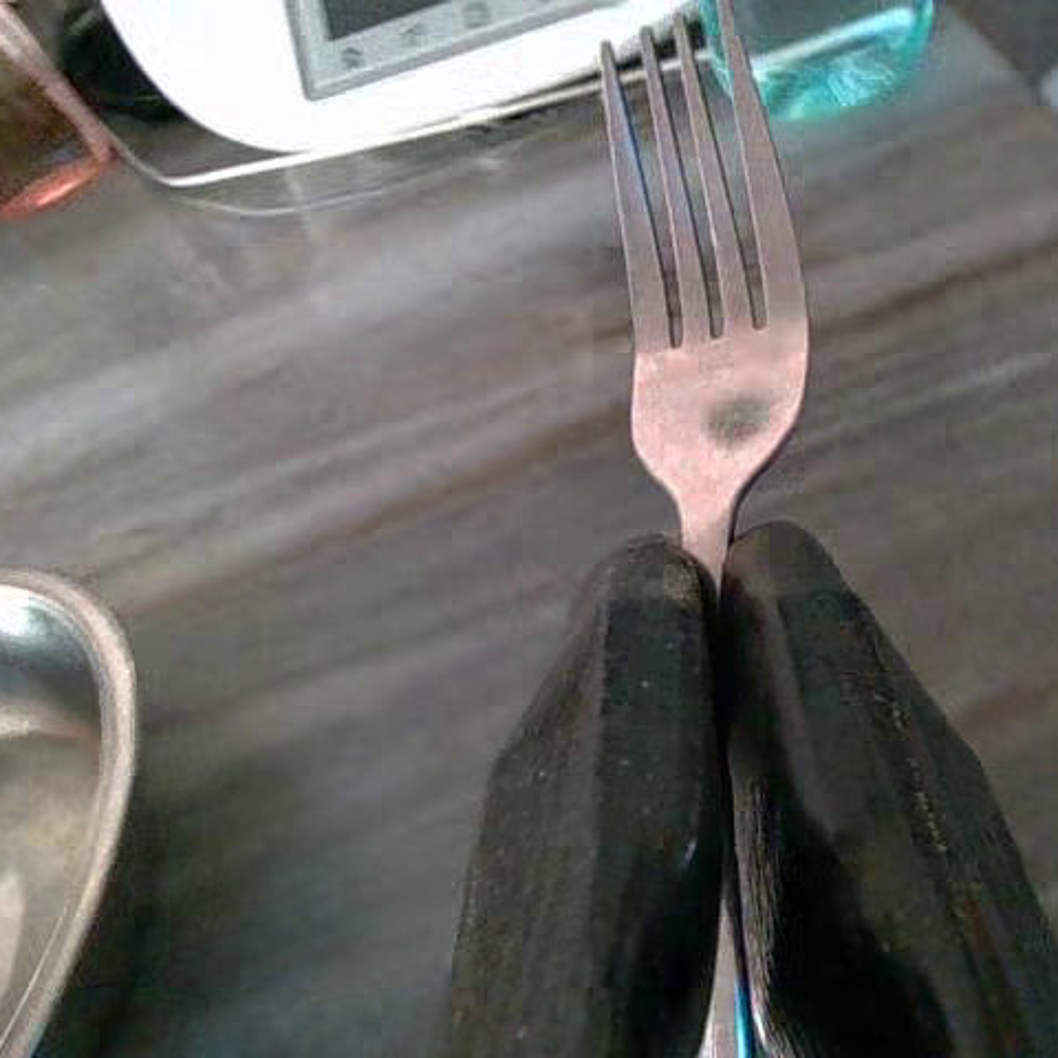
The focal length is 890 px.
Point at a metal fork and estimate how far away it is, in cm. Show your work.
Pixel: (719, 380)
Edges: (630, 300), (803, 286)
Apparent size = sqrt((803 - 630)^2 + (300 - 286)^2) = 174 px
Real size ≈ 2.4 cm
Distance = focal length * real size / apparent size = 890 * 2.4 / 174 = 12.3 cm
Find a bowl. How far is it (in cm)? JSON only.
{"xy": [49, 743], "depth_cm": 17.4}
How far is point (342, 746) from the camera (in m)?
0.163
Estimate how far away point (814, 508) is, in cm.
16.7
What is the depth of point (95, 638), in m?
0.157
